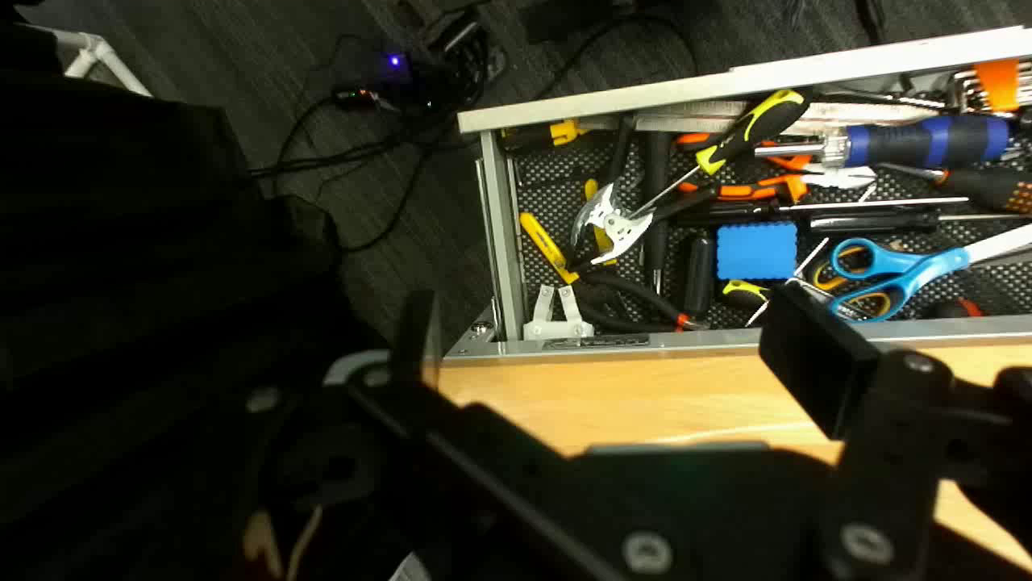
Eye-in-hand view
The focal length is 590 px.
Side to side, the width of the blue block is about 64 mm.
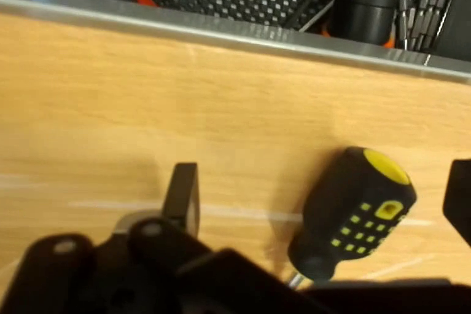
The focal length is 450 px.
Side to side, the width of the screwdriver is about 39 mm.
